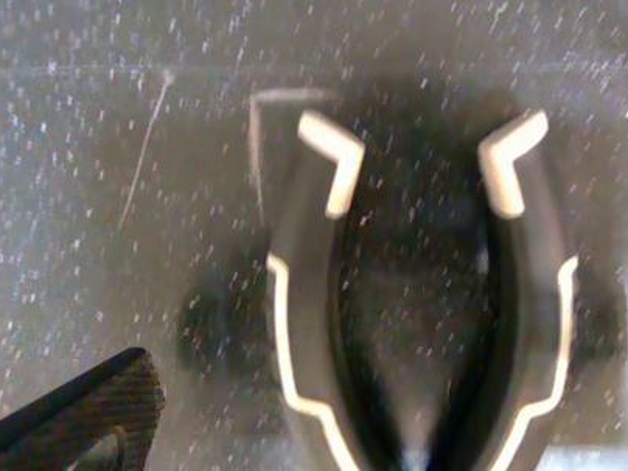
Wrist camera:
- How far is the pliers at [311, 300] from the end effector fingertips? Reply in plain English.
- The gap is 0.9 in.
